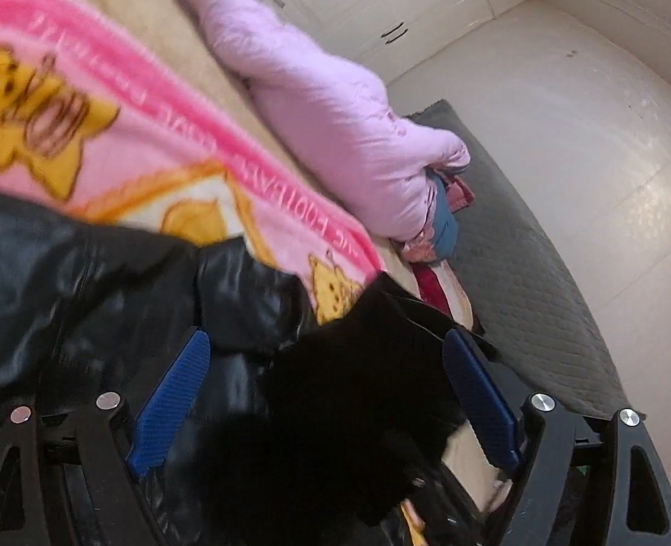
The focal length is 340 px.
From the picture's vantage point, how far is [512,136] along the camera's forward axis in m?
1.825

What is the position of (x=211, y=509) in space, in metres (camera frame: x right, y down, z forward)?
(-0.095, 0.192, 0.211)

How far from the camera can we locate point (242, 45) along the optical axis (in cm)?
69.7

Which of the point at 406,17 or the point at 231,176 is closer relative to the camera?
the point at 231,176

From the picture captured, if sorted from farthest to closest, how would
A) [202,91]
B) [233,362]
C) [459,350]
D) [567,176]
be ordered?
[567,176] > [202,91] > [233,362] > [459,350]

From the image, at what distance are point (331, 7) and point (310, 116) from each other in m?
1.971

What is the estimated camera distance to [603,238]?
1346mm

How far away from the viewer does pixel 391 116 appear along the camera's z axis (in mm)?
841

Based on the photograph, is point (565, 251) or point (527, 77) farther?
point (527, 77)

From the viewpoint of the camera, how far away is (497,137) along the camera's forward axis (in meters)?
1.887

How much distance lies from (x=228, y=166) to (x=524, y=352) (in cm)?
132.2

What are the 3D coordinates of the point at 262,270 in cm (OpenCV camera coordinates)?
(-9.8, -0.2, 45.3)

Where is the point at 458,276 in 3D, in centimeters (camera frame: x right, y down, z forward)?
(57.6, 2.2, 153.5)

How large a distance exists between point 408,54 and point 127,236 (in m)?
2.931

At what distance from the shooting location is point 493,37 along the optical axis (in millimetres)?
2133

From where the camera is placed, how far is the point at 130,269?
0.243 metres

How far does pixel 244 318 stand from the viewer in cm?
35.4

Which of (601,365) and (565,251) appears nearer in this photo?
(601,365)

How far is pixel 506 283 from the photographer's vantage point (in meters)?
1.412

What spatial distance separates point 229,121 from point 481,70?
7.882ft

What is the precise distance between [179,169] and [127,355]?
26.7cm

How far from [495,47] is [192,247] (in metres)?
2.890

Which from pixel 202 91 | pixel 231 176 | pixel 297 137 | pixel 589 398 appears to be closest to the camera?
pixel 231 176
